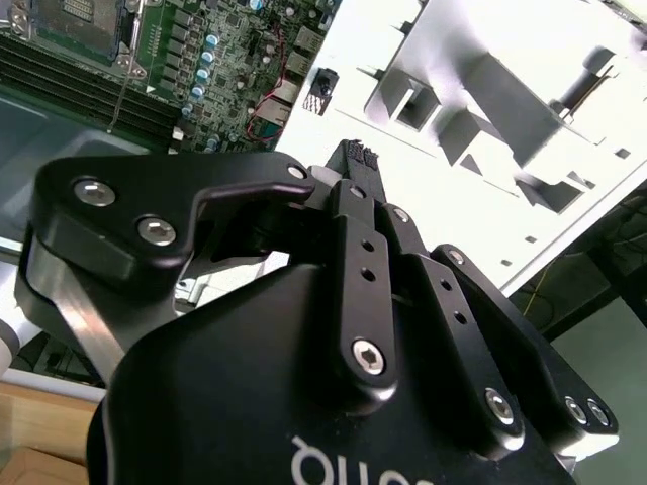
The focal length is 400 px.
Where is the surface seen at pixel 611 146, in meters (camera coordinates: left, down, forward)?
(-0.273, -0.090, 0.373)

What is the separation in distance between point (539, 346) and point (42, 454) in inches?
54.15

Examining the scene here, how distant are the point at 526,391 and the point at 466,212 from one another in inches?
13.61

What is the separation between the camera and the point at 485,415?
0.071m

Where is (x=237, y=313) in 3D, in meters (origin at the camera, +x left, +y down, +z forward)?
(0.015, 0.013, 0.073)

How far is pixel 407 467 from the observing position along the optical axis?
6.5 centimetres

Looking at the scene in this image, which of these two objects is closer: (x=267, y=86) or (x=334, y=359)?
(x=334, y=359)

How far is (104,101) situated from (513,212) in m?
0.400

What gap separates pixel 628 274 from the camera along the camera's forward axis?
1.609 meters

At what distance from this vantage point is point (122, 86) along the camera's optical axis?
308mm

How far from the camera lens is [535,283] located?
164.6 cm

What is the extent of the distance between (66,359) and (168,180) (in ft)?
7.584

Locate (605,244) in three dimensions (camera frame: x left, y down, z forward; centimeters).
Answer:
(-108.4, 1.1, 151.4)

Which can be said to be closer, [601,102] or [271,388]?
[271,388]

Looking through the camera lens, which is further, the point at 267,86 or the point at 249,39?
the point at 267,86

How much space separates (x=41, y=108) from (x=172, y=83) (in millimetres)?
114

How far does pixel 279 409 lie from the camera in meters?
0.062

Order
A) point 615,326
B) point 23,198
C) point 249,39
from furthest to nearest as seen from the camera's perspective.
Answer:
point 615,326 → point 249,39 → point 23,198

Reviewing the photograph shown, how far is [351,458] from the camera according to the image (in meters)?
0.062

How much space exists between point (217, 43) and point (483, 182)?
273mm

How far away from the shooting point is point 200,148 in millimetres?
347

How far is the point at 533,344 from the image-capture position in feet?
0.343

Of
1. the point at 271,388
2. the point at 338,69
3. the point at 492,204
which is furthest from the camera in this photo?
the point at 492,204
